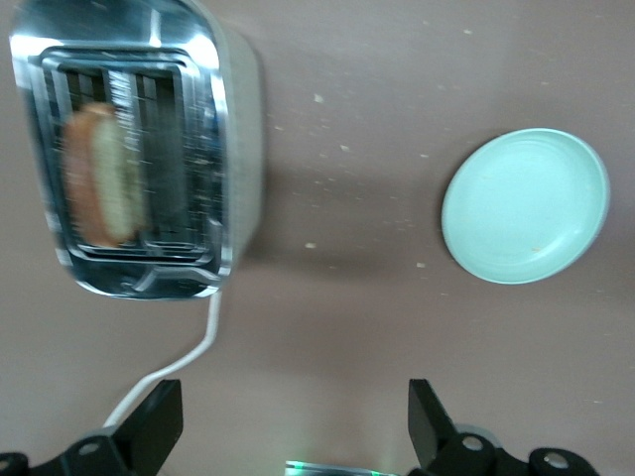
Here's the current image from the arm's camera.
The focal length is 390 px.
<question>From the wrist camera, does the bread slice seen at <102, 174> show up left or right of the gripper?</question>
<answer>left</answer>
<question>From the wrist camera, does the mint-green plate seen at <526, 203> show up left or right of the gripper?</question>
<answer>right</answer>
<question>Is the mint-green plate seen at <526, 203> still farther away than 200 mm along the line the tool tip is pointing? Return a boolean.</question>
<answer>true</answer>
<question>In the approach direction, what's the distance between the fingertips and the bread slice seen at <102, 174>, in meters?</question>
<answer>0.115 m</answer>
